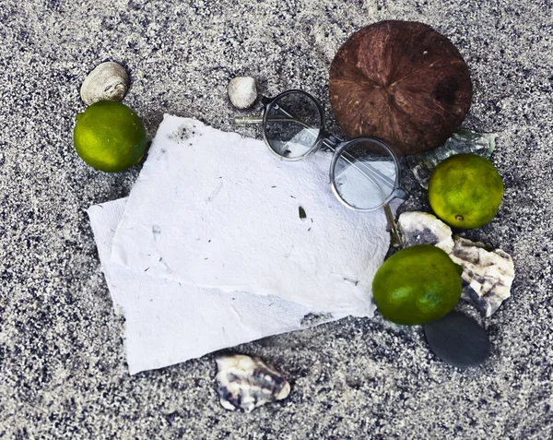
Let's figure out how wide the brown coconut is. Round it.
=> ~10cm
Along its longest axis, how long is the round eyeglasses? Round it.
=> ~13cm
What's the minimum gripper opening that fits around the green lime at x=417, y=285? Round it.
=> ~5cm
